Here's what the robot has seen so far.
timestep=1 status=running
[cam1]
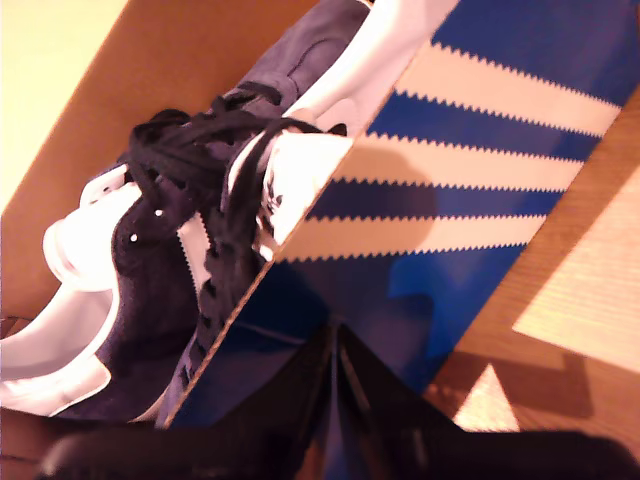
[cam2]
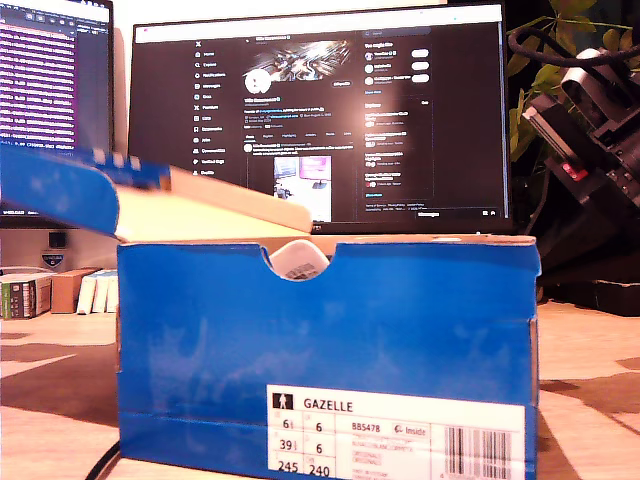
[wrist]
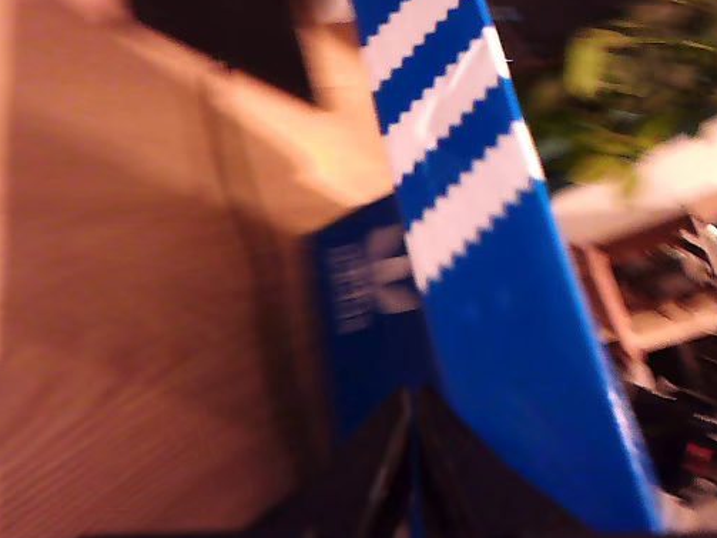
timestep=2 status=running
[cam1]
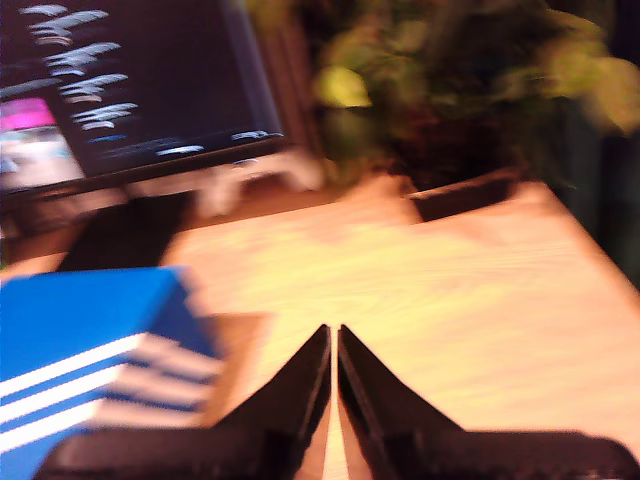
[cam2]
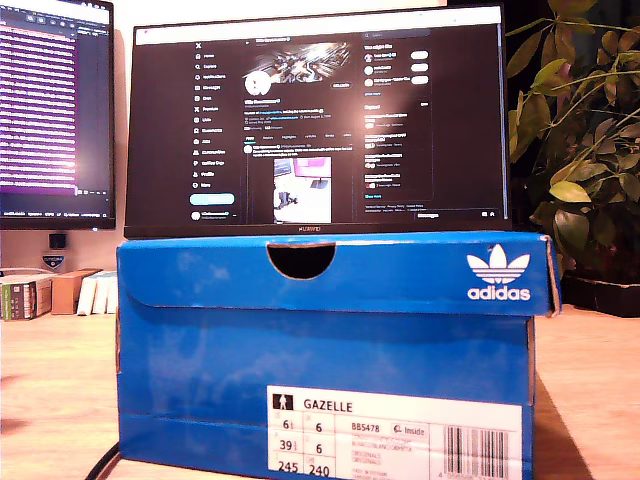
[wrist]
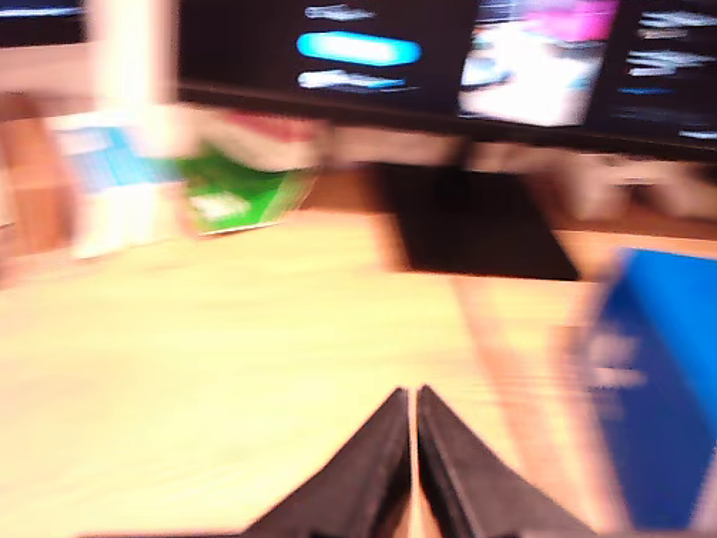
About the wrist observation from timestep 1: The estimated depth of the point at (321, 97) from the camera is 49.7 cm.
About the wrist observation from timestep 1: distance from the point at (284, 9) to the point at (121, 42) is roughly 18.9 cm
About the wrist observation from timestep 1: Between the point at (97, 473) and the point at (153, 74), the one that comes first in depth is the point at (97, 473).
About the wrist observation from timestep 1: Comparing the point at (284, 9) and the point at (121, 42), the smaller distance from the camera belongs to the point at (121, 42).
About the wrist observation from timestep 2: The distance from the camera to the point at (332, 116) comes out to 48.8 cm.
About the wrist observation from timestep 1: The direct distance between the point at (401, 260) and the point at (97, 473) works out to 17.6 cm.
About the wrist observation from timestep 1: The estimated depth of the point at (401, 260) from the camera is 34.4 cm.
